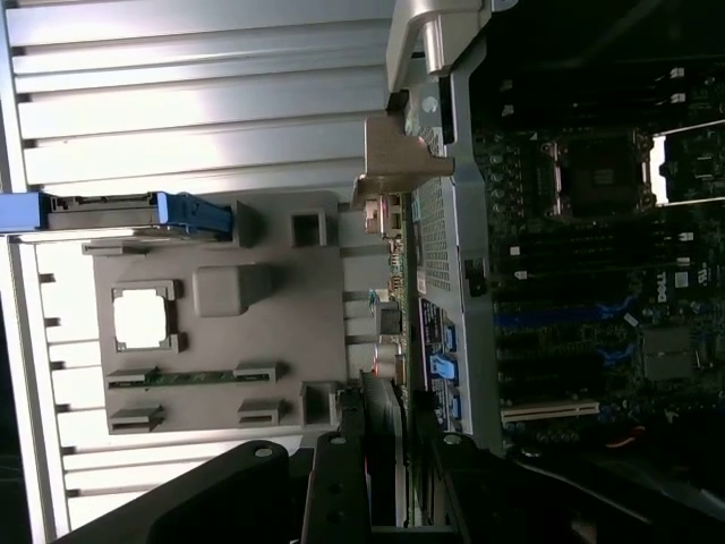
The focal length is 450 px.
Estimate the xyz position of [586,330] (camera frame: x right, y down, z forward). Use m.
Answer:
(0.197, 0.046, 0.388)

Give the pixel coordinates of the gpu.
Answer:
(392, 324)

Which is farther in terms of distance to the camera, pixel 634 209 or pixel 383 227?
pixel 634 209

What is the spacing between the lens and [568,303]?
1.268 feet

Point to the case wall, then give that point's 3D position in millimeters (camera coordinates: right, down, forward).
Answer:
(453,283), at (52, 3, 249)

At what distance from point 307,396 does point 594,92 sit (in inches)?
14.03

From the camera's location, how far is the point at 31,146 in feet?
1.306

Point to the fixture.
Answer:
(225, 295)

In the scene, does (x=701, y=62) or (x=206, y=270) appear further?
(x=701, y=62)

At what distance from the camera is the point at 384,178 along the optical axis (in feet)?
0.423

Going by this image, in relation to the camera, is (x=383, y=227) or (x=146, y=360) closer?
(x=383, y=227)

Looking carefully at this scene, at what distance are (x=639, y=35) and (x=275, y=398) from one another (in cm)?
41.0

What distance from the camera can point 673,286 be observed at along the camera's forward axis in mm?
388

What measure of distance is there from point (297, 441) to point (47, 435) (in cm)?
23.1

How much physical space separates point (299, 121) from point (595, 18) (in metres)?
0.237

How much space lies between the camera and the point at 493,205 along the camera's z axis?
1.248ft

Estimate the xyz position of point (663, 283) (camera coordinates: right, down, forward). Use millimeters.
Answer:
(265, 5, 388)

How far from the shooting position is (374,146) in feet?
0.416

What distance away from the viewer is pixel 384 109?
1.294 feet

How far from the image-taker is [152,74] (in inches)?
15.47
